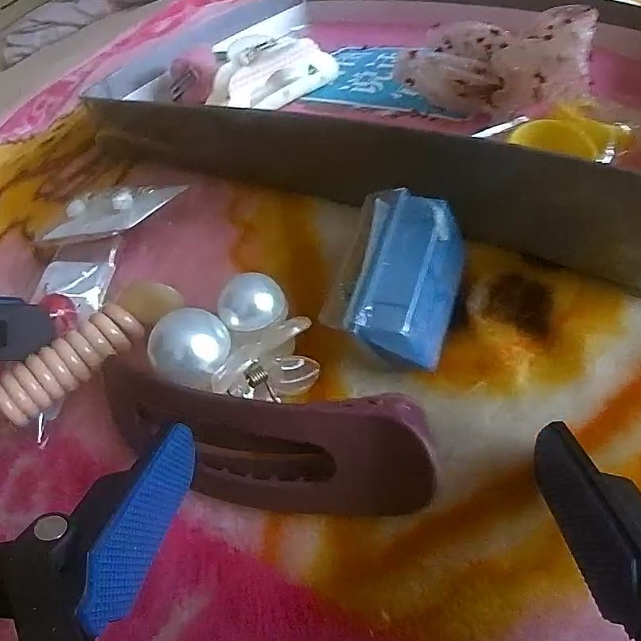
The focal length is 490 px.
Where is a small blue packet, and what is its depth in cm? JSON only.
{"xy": [397, 284], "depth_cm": 12.3}
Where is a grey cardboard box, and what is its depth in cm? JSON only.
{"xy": [613, 223], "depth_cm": 12.5}
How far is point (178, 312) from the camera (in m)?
0.13
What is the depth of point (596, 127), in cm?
16.6
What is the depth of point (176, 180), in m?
0.22
